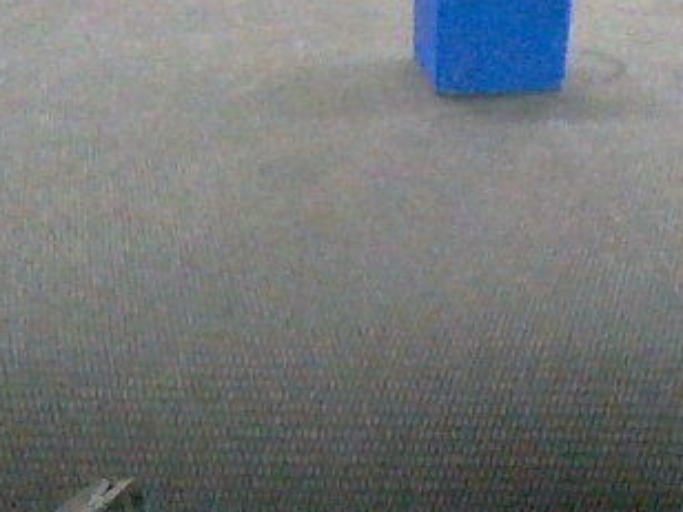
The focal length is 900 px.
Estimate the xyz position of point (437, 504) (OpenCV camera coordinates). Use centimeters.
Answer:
(1.8, 4.7, 16.6)

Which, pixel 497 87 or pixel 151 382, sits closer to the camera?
pixel 151 382

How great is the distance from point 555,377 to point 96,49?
0.825ft

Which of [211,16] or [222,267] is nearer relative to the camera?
[222,267]

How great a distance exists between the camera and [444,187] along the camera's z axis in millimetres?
238

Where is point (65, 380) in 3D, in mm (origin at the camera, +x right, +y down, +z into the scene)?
(-55, 25, 184)

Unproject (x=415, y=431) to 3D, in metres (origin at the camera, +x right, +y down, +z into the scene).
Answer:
(0.014, 0.034, 0.170)

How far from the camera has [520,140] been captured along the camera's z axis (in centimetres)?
26.5

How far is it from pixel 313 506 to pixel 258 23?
265 mm

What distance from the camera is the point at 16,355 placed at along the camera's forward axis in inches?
7.42

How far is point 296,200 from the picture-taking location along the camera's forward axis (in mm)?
234

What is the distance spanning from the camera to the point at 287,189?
23.9 centimetres

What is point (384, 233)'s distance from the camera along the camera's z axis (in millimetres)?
216

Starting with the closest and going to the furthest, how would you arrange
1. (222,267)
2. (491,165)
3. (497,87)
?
(222,267) < (491,165) < (497,87)

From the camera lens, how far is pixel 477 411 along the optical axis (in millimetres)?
169

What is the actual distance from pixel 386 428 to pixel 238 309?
0.04 meters

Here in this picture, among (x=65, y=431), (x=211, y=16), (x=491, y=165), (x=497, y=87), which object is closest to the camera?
(x=65, y=431)

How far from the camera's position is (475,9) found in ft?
0.94

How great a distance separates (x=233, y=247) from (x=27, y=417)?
0.197ft

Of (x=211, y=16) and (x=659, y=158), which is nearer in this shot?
(x=659, y=158)

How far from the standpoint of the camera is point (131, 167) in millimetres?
255

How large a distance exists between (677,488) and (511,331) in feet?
0.15

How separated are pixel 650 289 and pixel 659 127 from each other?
99 millimetres
